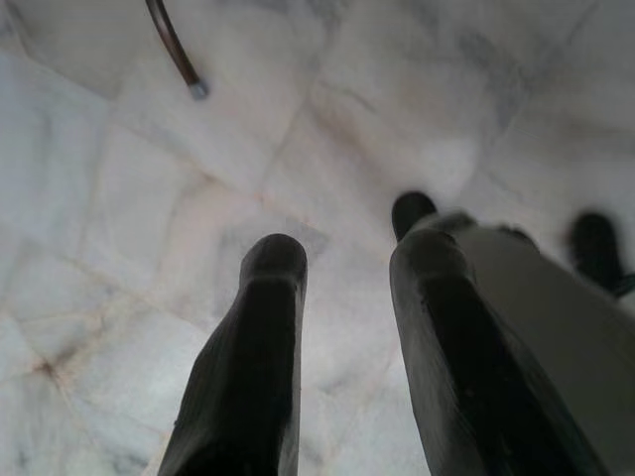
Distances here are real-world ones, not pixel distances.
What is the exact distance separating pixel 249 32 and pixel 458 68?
0.992ft

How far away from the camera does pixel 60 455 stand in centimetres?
75.2

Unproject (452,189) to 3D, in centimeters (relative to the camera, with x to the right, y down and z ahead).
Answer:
(19.2, -7.1, 59.1)

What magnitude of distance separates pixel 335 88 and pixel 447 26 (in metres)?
0.17

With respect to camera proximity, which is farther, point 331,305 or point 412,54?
point 331,305

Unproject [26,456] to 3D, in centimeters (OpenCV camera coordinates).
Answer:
(-54.9, 40.7, 76.1)

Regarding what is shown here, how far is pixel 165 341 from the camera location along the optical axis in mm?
683

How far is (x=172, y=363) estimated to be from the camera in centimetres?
68.8

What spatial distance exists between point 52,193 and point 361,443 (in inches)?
25.68

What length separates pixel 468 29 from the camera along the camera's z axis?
0.55 meters

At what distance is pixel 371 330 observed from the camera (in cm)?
63.4

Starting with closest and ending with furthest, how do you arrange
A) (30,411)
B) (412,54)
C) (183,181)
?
(412,54) → (183,181) → (30,411)

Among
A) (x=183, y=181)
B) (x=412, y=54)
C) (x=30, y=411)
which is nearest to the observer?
(x=412, y=54)

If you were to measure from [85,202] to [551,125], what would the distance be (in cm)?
71.6

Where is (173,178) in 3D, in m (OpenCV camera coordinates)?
(-0.231, -0.095, 0.635)

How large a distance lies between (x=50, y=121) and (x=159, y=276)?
30.2 cm

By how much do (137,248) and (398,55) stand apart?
0.50 meters

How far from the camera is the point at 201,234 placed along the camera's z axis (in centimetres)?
64.4

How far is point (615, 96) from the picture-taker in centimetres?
54.7

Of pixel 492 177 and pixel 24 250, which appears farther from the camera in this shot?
pixel 24 250

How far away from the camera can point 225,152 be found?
61.9 centimetres

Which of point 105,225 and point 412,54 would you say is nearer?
point 412,54

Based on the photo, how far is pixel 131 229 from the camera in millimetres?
658
